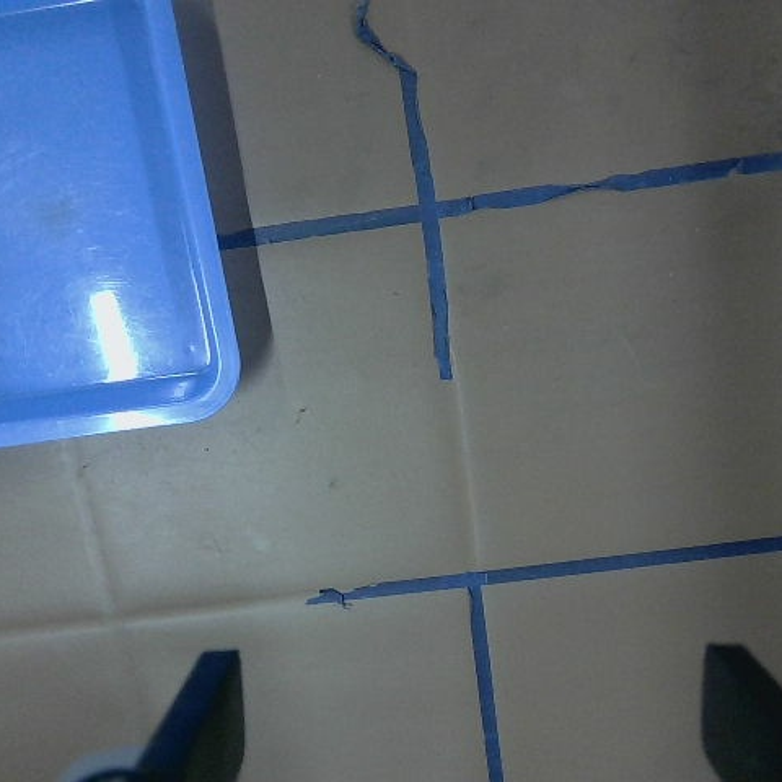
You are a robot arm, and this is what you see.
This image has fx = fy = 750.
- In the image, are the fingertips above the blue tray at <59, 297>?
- No.
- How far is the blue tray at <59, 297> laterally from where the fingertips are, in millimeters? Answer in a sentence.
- Compared with the fingertips, the blue tray at <59, 297> sits off to the side by 228 millimeters left.
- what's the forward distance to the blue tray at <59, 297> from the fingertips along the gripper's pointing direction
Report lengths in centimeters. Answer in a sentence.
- The gripper's remaining advance to be level with the blue tray at <59, 297> is 30.7 centimeters.
